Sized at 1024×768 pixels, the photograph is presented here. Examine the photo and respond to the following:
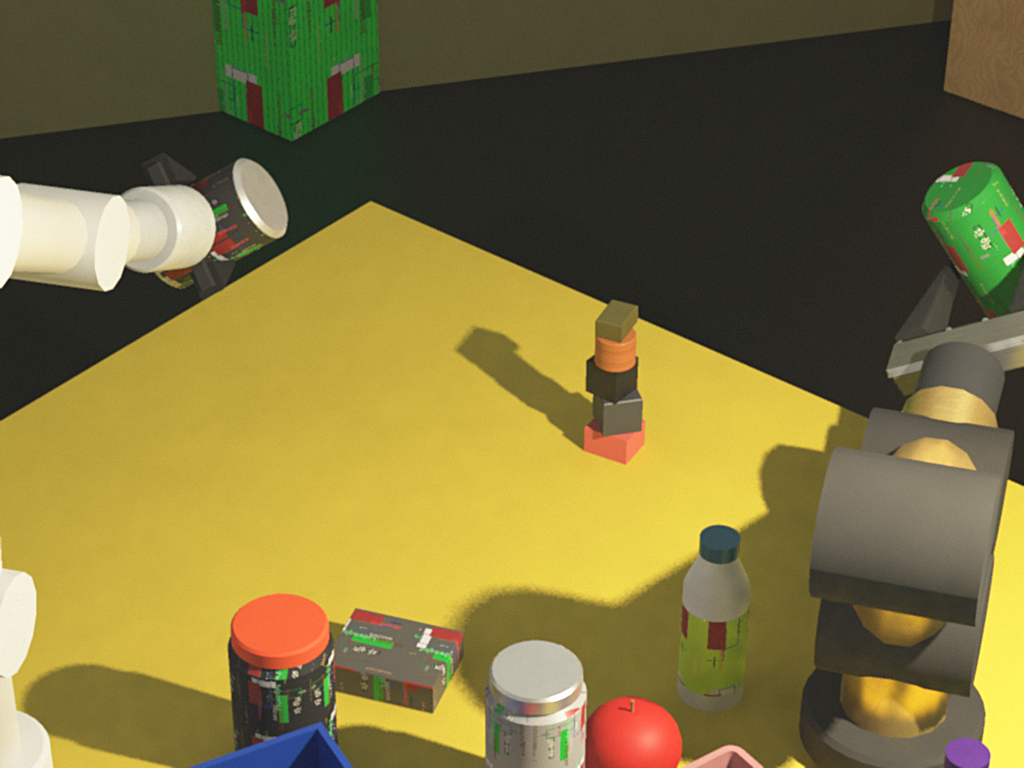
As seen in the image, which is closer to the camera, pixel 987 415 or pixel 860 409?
pixel 987 415

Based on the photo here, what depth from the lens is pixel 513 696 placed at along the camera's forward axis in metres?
1.76

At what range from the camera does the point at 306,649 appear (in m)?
1.81

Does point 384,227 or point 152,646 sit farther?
point 384,227

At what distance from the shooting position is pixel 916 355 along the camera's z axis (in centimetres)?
216.5

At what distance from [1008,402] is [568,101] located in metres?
1.07

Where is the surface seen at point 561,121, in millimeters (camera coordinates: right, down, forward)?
(83, -438, 4336)

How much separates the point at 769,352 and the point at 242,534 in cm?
176.8

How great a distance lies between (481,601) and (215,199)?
1.353 ft

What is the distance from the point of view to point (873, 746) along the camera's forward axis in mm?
1863

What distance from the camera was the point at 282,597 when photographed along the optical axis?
185.3cm

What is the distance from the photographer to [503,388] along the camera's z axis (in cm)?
229.0

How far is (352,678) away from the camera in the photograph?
194.6 centimetres

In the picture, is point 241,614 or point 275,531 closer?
point 241,614

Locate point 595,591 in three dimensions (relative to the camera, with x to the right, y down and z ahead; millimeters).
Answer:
(66, 165, 2060)

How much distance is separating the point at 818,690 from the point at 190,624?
491 mm

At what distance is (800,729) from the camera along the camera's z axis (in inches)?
75.36

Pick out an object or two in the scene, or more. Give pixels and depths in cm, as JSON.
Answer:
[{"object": "block", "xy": [616, 321], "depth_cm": 213.4}, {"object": "cube", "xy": [610, 381], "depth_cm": 216.0}]
